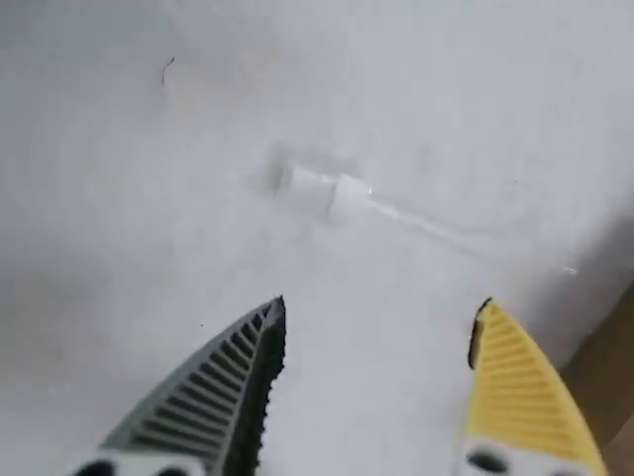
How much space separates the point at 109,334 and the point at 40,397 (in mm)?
45

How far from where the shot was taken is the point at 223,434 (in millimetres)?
84

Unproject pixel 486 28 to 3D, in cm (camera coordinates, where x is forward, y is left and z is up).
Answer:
(23.5, -8.8, 10.9)

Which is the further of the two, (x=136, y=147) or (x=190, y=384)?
(x=136, y=147)

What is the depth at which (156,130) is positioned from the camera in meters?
0.217

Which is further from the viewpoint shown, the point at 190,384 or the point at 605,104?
the point at 605,104

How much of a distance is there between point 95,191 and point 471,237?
0.627 ft

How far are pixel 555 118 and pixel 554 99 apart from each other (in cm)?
1.0

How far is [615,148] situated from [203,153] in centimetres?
22.2

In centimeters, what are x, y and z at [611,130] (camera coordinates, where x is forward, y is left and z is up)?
(24.6, -16.1, 5.8)

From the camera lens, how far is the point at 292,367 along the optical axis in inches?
9.15

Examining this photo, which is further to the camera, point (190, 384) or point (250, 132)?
point (250, 132)

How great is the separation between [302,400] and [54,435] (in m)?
0.124

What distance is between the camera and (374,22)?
0.227 meters

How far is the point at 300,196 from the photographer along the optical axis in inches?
8.92

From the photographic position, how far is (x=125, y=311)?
22.3 centimetres

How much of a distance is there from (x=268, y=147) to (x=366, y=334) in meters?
0.110

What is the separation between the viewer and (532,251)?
24.3 cm

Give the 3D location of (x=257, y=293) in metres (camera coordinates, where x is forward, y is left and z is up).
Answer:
(0.229, 0.031, -0.029)

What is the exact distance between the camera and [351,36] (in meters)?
0.226

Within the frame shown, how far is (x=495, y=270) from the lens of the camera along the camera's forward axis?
241 mm
